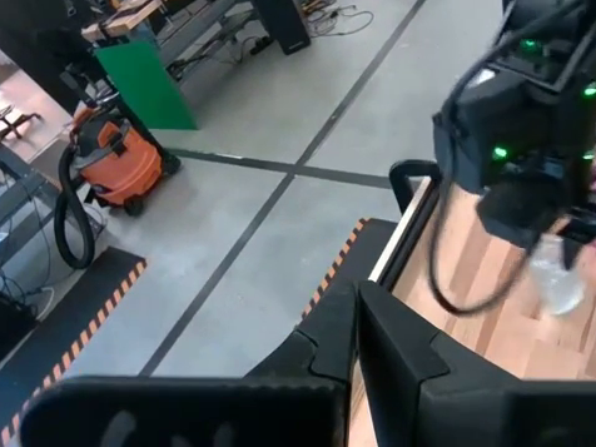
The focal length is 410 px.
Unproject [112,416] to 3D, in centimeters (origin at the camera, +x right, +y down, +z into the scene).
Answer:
(-1.6, 1.7, 3.6)

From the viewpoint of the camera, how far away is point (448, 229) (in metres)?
0.583

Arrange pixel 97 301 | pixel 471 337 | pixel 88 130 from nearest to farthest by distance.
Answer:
pixel 471 337
pixel 97 301
pixel 88 130

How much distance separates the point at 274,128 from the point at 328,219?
3.642ft

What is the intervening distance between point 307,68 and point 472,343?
3.120 m

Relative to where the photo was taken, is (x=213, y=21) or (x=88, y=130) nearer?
(x=88, y=130)

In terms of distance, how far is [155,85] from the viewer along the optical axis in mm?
3234

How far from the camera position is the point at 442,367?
6.0 cm

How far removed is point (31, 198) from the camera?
8.737 ft

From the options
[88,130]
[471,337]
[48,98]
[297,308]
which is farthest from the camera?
[48,98]

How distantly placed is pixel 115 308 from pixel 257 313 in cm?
94.8

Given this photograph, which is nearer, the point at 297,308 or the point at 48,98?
the point at 297,308

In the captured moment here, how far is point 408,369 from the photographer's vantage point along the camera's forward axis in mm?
62

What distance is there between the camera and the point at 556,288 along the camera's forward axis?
42.3 centimetres

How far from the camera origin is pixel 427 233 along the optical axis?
0.594m

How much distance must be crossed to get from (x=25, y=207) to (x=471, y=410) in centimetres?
330.8

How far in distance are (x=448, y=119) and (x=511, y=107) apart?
0.042 metres

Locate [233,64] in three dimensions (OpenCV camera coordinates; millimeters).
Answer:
(-611, -1523, 3932)

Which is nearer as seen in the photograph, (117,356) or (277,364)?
(277,364)

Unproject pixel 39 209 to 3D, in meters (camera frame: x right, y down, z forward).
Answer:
(-1.728, -0.091, 2.803)

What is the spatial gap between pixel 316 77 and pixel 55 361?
250.0cm

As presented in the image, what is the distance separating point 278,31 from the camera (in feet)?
11.472

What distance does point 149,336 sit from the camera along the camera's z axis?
6.609 ft
